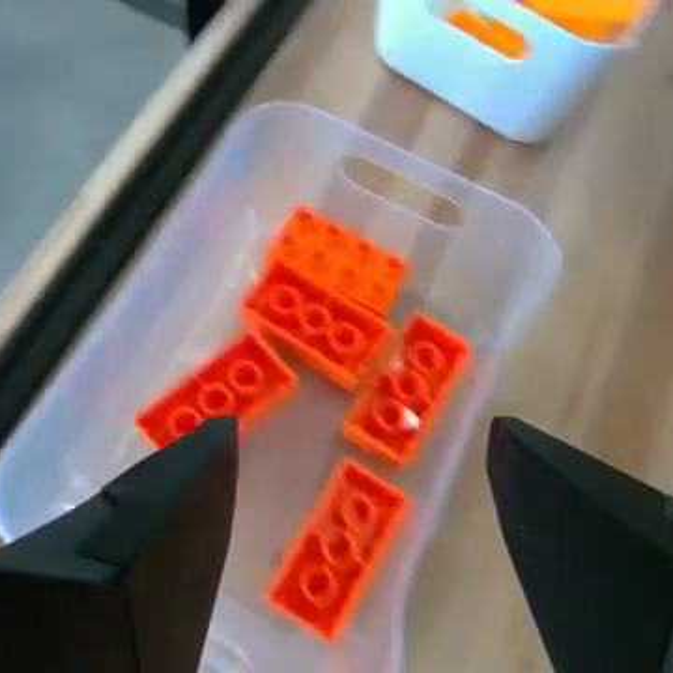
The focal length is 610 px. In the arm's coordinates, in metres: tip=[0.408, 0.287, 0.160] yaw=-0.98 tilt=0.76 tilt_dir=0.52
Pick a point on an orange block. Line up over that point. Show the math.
Orange block: at (337, 550)
Where the gripper would land: (324, 534)
Gap right in the picture: about 0.004 m
Gap up in the picture: about -0.006 m
Picture right, in the arm's axes = (cos(yaw), sin(yaw)) = (cos(-0.98), sin(-0.98)) = (0.557, -0.830)
Picture up, in the arm's axes = (-sin(yaw), cos(yaw)) = (0.830, 0.557)
Move = gap right * picture right + gap up * picture up = 0.004 * (0.557, -0.830) + (-0.006) * (0.830, 0.557) = (-0.003, -0.007) m
Target = tip + move = (0.408, 0.287) + (-0.003, -0.007) = (0.405, 0.280) m
Distance to move = sqrt((-0.003)^2 + (-0.007)^2) = 0.008 m
Lined up to begin with (within 0.02 m)? 0.008 < 0.02, so yes
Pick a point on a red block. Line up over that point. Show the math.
Red block: at (333, 333)
Where the gripper would land: (324, 534)
Gap right in the picture: about 0.004 m
Gap up in the picture: about 0.084 m
Picture right, in the arm's axes = (cos(yaw), sin(yaw)) = (cos(-0.98), sin(-0.98)) = (0.557, -0.830)
Picture up, in the arm's axes = (-sin(yaw), cos(yaw)) = (0.830, 0.557)
Move = gap right * picture right + gap up * picture up = 0.004 * (0.557, -0.830) + 0.084 * (0.830, 0.557) = (0.072, 0.043) m
Target = tip + move = (0.408, 0.287) + (0.072, 0.043) = (0.480, 0.330) m
Distance to move = sqrt(0.072^2 + 0.043^2) = 0.084 m
Lined up to begin with (within 0.02 m)? 0.084 >= 0.02, so no
